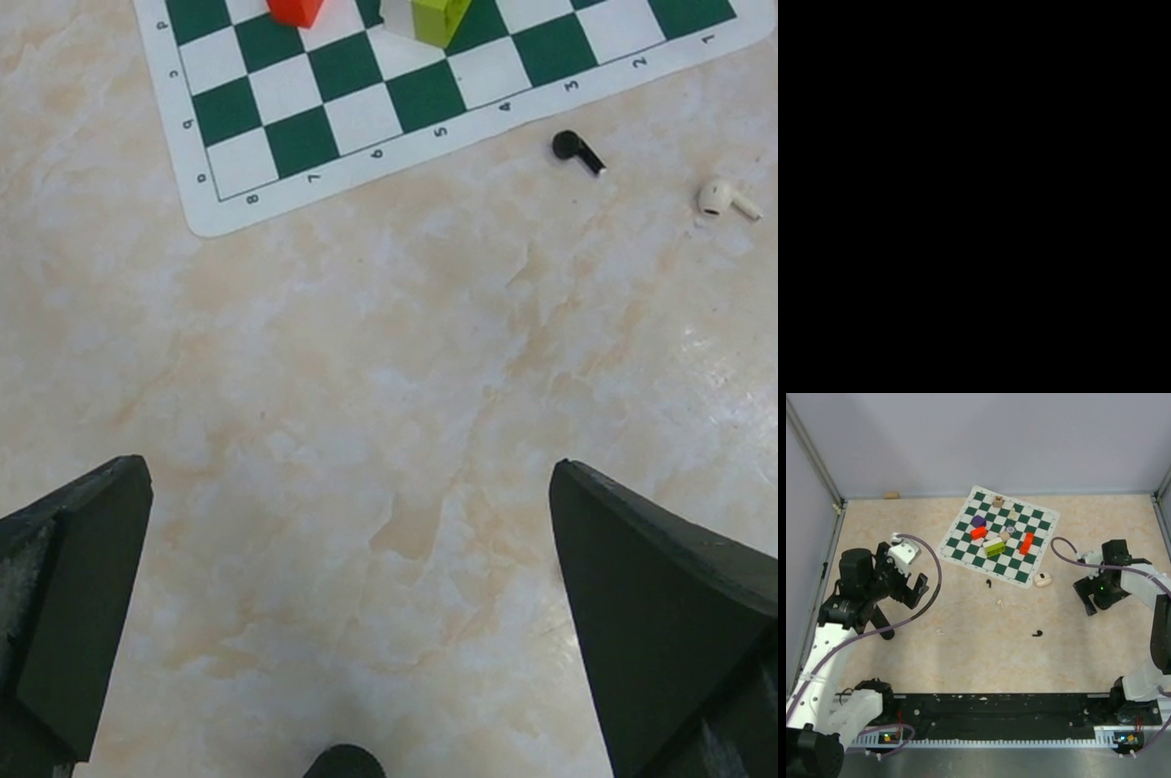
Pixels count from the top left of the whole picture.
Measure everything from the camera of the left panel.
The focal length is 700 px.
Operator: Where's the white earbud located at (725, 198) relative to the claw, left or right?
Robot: right
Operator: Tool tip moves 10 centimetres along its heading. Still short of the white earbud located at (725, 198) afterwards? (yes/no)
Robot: yes
